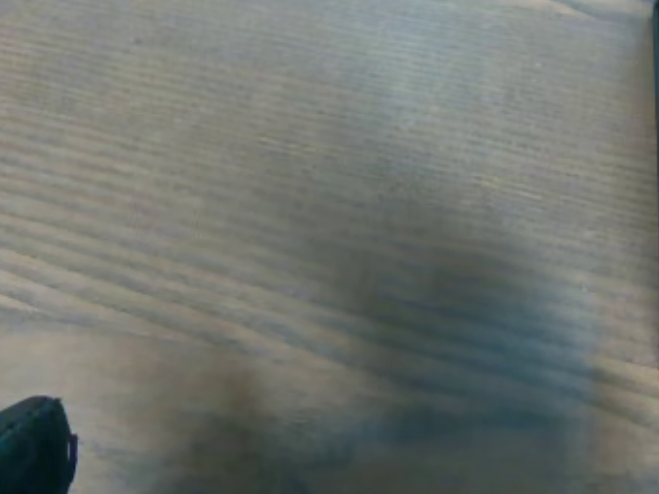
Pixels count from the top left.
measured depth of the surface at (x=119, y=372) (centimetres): 19
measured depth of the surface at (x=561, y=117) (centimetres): 24
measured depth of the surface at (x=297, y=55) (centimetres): 26
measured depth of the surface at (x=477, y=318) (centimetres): 20
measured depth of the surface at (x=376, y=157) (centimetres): 23
